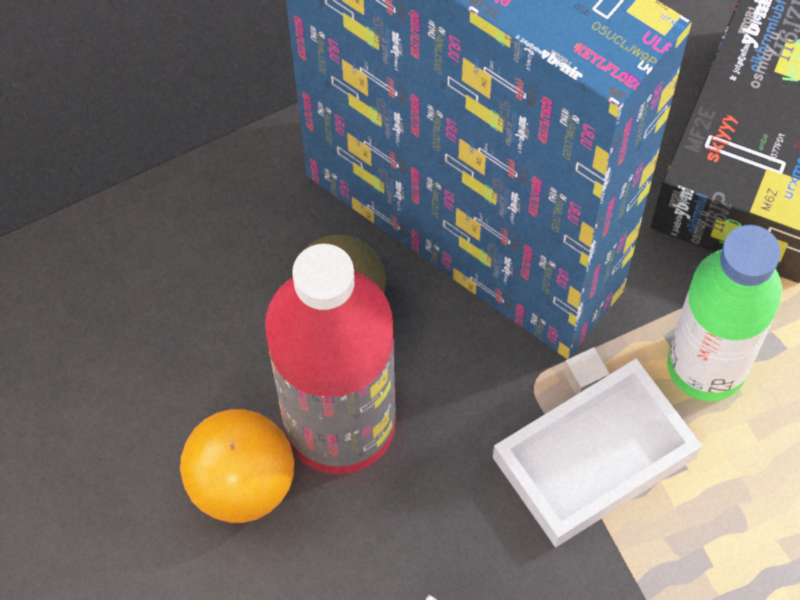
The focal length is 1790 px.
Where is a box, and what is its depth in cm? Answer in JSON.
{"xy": [495, 138], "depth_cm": 92.8}
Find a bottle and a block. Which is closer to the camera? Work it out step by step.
Bottle: at (333, 362), depth ≈ 92.4 cm
Block: at (584, 370), depth ≈ 107.2 cm
Compare the depths: 92.4 < 107.2
Closer to the camera: bottle
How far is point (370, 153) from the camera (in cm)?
105.2
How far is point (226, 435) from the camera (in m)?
1.015
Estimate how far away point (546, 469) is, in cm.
106.4
